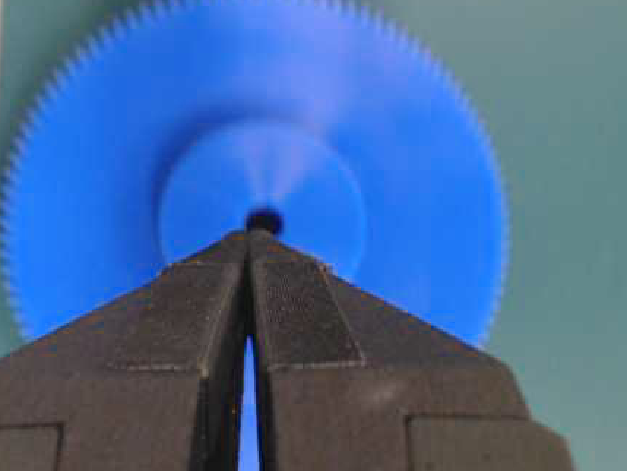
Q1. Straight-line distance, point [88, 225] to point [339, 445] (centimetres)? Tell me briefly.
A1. Straight line: 19.8 cm.

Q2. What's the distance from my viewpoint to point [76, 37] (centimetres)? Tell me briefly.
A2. 29.0 cm or so.

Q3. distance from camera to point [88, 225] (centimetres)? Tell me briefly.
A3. It's 27.4 cm away.

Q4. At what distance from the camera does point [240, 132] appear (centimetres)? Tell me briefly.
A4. It's about 27.6 cm away.

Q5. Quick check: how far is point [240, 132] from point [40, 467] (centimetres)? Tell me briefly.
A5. About 19.5 cm.

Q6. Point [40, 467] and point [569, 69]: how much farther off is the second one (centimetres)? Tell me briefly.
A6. About 22.7 cm further away.

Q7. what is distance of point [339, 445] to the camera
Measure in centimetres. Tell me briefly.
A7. The depth is 8.9 cm.

